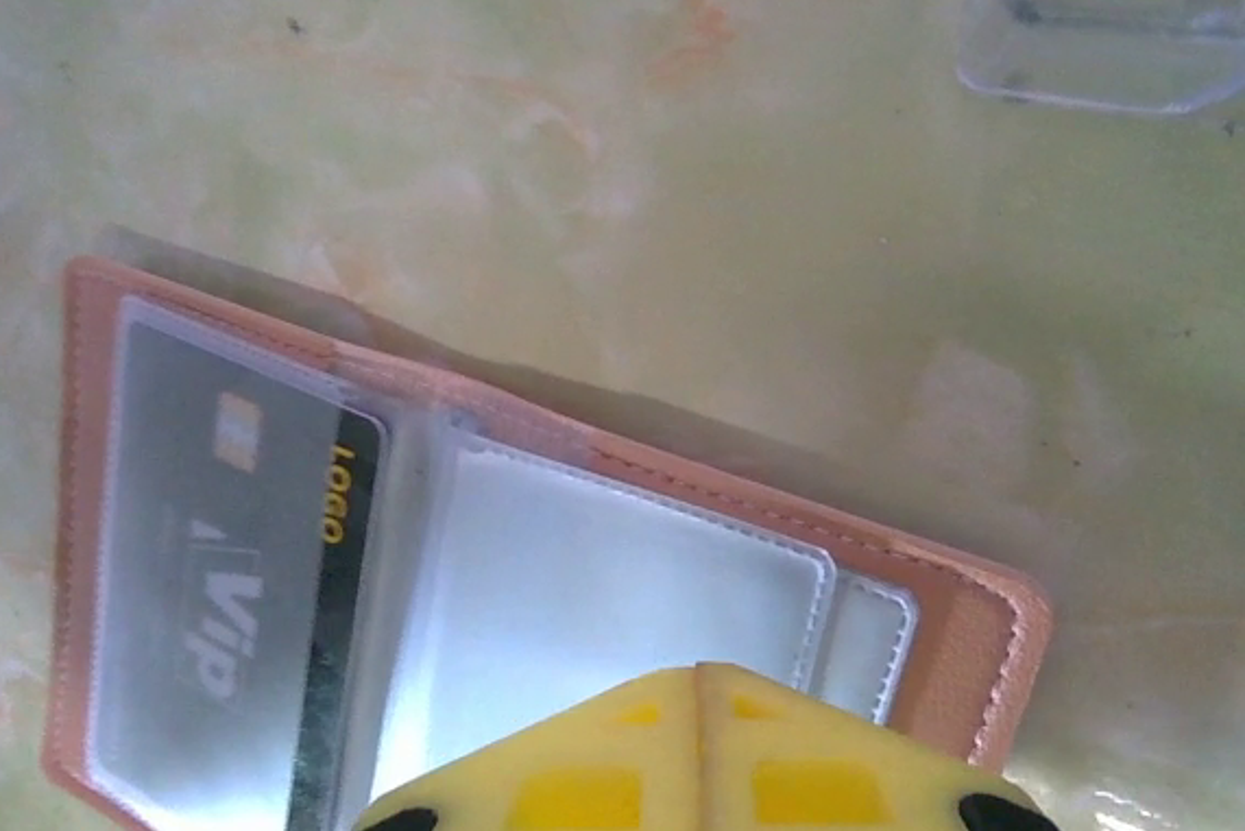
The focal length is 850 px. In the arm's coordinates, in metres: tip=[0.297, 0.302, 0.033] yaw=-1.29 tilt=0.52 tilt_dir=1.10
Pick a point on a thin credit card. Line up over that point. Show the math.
Thin credit card: pixel (245, 465)
Going straight down, the gripper lands at: (752, 641)
Gap right in the picture ≈ -0.078 m
Gap up in the picture ≈ 0.021 m
Picture right, in the arm's axes = (cos(yaw), sin(yaw)) = (cos(-1.29), sin(-1.29)) = (0.277, -0.961)
Picture up, in the arm's axes = (-sin(yaw), cos(yaw)) = (0.961, 0.277)
Move = gap right × picture right + gap up × picture up = -0.078 × (0.277, -0.961) + 0.021 × (0.961, 0.277) = (-0.001, 0.081) m
Goal = tip + move = (0.297, 0.302) + (-0.001, 0.081) = (0.296, 0.383) m
Length of the move = √((-0.001)² + 0.081²) = 0.081 m
Already lined up (within 0.02 m)? 0.081 ≥ 0.02, so no
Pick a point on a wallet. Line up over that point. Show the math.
Wallet: pixel (347, 563)
Going straight down, the gripper lands at: (752, 641)
Gap right in the picture ≈ -0.060 m
Gap up in the picture ≈ 0.007 m
Picture right, in the arm's axes = (cos(yaw), sin(yaw)) = (cos(-1.29), sin(-1.29)) = (0.277, -0.961)
Picture up, in the arm's axes = (-sin(yaw), cos(yaw)) = (0.961, 0.277)
Move = gap right × picture right + gap up × picture up = -0.060 × (0.277, -0.961) + 0.007 × (0.961, 0.277) = (-0.010, 0.060) m
Goal = tip + move = (0.297, 0.302) + (-0.010, 0.060) = (0.287, 0.362) m
Length of the move = √((-0.010)² + 0.060²) = 0.061 m
Already lined up (within 0.02 m)? 0.061 ≥ 0.02, so no
